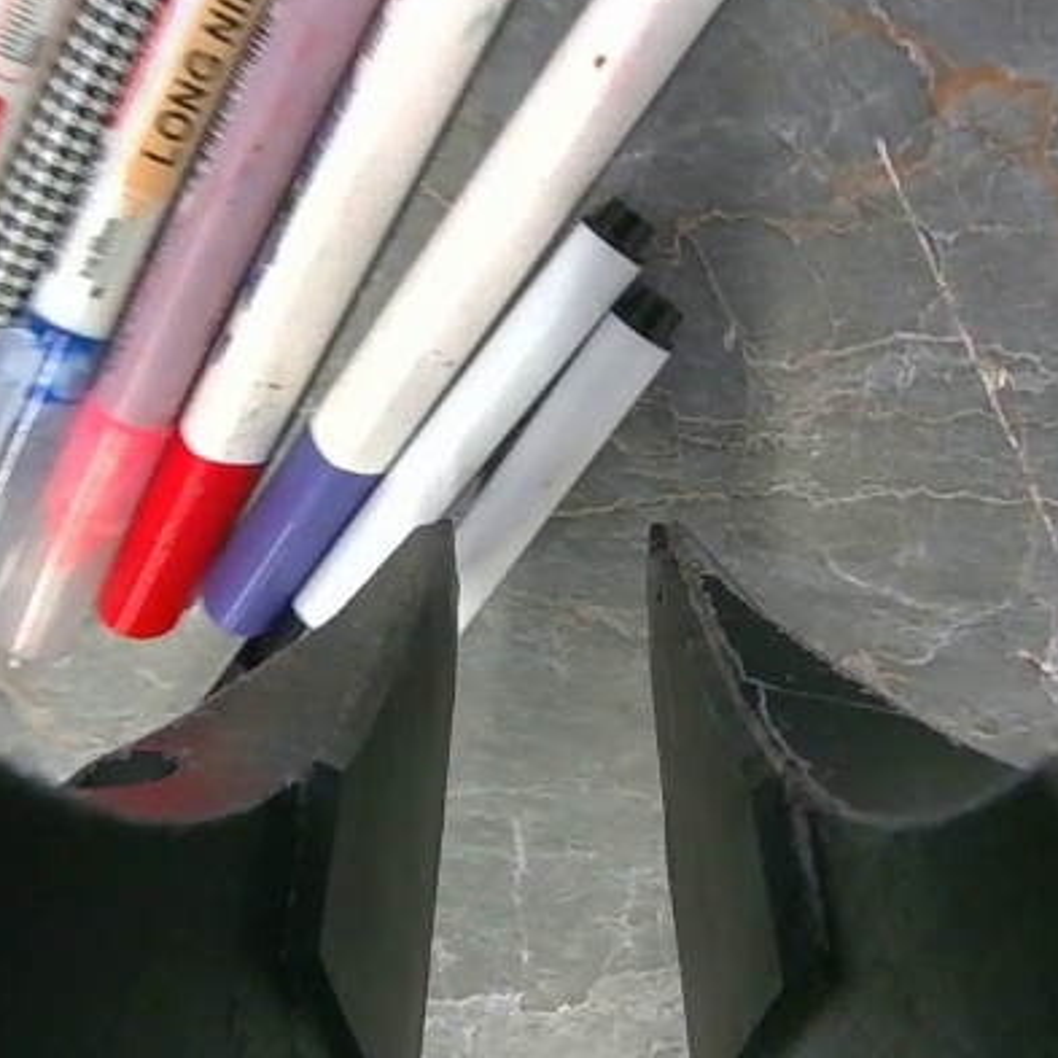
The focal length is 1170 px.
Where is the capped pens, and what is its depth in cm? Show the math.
Pixel: (348, 281)
Endpoints: (300, 192), (386, 237)
Size in the image = sqrt((386 - 300)^2 + (237 - 192)^2) = 97 px
Real size ≈ 1.2 cm
Depth = focal length * real size / size in the image = 1170 * 1.2 / 97 = 14.5 cm
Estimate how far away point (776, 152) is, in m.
0.152
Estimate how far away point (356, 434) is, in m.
0.153
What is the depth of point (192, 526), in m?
0.158
